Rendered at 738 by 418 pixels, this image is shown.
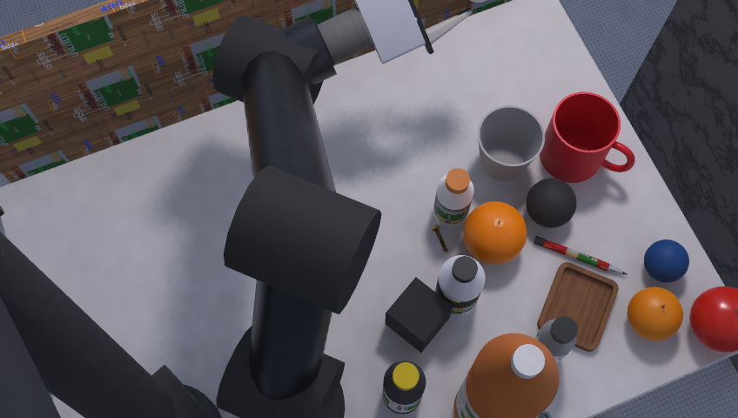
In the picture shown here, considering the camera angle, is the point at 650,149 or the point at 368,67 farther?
the point at 650,149

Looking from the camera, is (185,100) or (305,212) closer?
(305,212)

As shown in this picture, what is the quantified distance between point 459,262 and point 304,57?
1.000 feet

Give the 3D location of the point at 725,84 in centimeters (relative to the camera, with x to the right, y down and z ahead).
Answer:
(62.8, -22.0, 157.5)

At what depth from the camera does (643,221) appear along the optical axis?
1225 millimetres

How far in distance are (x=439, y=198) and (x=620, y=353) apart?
1.011ft

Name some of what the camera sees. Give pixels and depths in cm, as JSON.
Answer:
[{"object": "bottle", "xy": [508, 380], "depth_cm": 87.0}]

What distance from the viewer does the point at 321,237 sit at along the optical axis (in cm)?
74.5

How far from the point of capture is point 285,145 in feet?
2.821

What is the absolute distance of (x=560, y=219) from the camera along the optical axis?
1.174m

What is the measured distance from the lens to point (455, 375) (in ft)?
3.771

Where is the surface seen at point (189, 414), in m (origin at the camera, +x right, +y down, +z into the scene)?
(-0.198, 0.226, 0.986)

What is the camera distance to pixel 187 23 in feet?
4.035

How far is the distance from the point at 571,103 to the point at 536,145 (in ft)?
0.244

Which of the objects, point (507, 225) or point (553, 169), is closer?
point (507, 225)

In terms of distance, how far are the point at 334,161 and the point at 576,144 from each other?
1.123 feet

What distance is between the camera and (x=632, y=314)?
3.723ft

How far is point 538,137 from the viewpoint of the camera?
1196 millimetres
